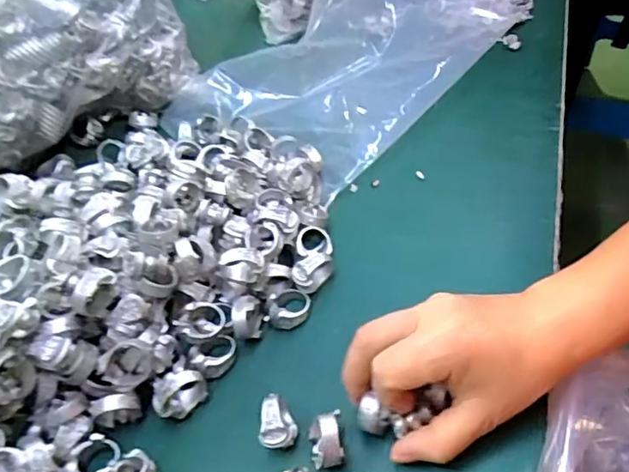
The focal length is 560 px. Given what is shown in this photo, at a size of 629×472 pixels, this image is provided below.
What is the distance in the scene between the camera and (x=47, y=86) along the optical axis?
19.73 inches

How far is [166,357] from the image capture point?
14.56 inches

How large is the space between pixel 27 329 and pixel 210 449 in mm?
128

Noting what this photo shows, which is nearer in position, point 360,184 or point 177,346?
point 177,346

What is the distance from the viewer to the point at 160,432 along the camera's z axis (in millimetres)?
362

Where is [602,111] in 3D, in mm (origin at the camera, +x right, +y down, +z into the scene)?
(636, -274, 1127)

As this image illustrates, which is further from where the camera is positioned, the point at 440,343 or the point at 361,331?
the point at 361,331

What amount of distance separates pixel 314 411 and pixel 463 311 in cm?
12.3

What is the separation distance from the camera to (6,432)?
1.221ft

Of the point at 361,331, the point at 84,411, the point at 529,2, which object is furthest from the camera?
the point at 529,2

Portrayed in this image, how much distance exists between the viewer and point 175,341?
14.93 inches

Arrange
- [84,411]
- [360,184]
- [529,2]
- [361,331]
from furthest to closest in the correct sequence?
[529,2] > [360,184] > [84,411] > [361,331]

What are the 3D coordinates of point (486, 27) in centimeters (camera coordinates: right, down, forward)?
(17.5, -21.1, 53.2)

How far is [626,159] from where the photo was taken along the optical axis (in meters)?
1.126

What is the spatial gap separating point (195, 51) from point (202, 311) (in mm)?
412

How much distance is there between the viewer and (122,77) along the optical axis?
53.4 cm

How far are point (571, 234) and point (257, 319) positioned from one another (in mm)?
833

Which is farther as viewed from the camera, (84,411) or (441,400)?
(84,411)

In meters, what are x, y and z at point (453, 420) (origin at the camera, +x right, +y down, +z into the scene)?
(0.074, 0.096, 0.286)

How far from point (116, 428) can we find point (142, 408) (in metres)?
0.019

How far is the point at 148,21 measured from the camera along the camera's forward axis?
0.531m

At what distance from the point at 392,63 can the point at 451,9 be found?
0.112 meters

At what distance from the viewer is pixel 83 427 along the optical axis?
357mm
